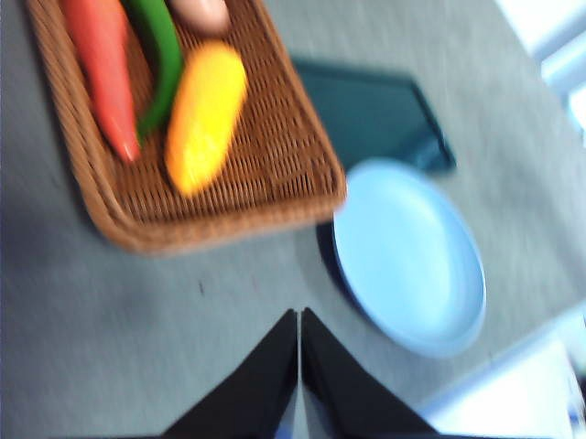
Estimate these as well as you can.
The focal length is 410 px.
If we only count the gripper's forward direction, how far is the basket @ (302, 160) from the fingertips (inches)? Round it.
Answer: About 10 inches.
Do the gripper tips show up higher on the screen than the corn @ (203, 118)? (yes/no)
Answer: No.
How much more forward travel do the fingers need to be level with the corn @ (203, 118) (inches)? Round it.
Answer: About 8 inches.
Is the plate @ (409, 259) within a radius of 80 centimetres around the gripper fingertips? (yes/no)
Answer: Yes.
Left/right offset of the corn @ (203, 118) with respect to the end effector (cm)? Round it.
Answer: Left 7 centimetres.
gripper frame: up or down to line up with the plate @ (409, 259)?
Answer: Down.
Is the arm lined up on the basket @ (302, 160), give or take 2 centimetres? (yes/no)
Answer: Yes.
